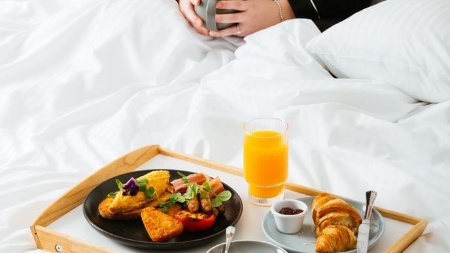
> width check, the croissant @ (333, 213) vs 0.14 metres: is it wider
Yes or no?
No
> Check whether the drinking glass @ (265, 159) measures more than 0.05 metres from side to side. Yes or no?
Yes
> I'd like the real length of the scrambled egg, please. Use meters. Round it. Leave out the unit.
0.1
